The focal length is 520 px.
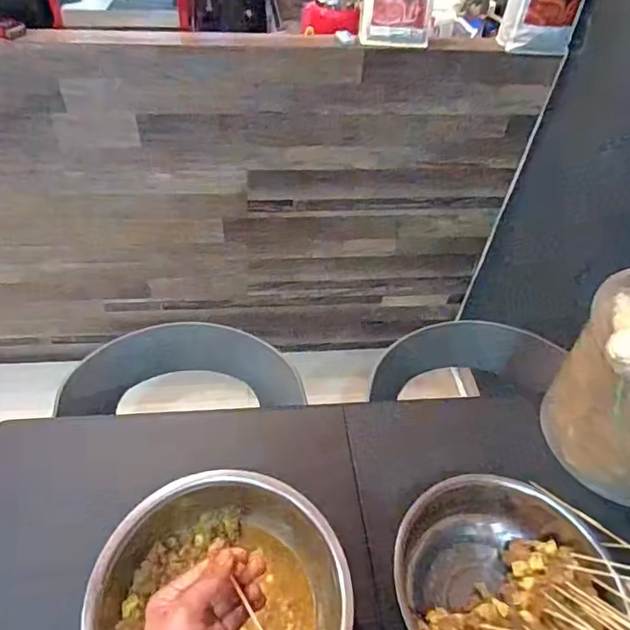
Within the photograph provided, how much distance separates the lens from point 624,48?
1.134 metres

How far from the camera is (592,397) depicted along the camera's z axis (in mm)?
788

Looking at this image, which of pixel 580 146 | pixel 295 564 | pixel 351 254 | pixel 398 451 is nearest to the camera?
pixel 295 564

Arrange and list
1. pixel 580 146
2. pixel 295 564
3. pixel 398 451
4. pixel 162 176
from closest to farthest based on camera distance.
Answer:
pixel 295 564
pixel 398 451
pixel 580 146
pixel 162 176

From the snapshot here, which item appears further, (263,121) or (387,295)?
(387,295)

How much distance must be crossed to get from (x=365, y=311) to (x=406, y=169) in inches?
19.60

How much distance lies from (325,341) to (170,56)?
39.15 inches

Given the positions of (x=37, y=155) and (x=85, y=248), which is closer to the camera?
(x=37, y=155)

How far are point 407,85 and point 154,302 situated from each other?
989 mm

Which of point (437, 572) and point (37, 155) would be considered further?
point (37, 155)

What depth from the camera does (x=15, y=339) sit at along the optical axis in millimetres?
1684

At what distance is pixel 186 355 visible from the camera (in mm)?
1026

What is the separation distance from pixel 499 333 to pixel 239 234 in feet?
2.622

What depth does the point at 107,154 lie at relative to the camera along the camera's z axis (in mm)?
1330

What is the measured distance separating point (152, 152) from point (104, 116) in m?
0.140

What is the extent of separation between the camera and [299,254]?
5.265 ft

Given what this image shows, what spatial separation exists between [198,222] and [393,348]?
760 millimetres

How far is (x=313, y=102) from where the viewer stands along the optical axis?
1.288 m

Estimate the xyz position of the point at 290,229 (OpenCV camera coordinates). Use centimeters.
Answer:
(-7.4, -25.4, 154.2)

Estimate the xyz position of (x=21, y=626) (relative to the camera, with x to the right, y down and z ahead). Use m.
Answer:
(-0.432, 0.458, 0.749)

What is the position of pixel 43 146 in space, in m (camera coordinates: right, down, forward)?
(-0.696, -0.433, 1.293)

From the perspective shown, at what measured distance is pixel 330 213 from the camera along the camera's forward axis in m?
1.522

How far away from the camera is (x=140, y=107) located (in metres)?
1.259
